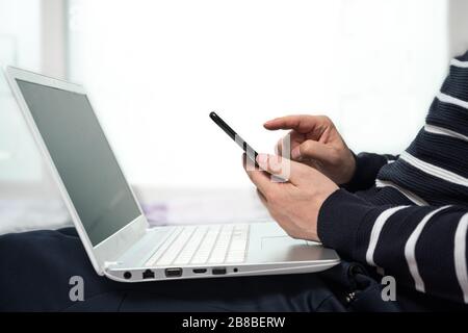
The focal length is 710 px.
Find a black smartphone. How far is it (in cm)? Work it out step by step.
Location: (235, 137)
Edges: (210, 112), (257, 165)
Apparent size = √((257 − 210)² + (165 − 112)²) = 71 px
Physical size ≈ 7.5 cm
Depth = focal length × physical size / apparent size = 710 × 7.5 / 71 = 75.0 cm
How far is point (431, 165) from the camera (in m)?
0.78
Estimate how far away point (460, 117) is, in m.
0.76
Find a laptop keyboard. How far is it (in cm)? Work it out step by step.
Location: (203, 246)
Edges: (146, 262), (248, 238)
Apparent size = √((248 − 146)² + (262 − 238)²) = 105 px
Physical size ≈ 11.9 cm
Depth = focal length × physical size / apparent size = 710 × 11.9 / 105 = 80.5 cm
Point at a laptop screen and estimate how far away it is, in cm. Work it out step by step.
Location: (81, 158)
Edges: (44, 85), (119, 229)
Apparent size = √((119 − 44)² + (229 − 85)²) = 162 px
Physical size ≈ 18.6 cm
Depth = focal length × physical size / apparent size = 710 × 18.6 / 162 = 81.5 cm
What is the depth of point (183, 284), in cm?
70.9
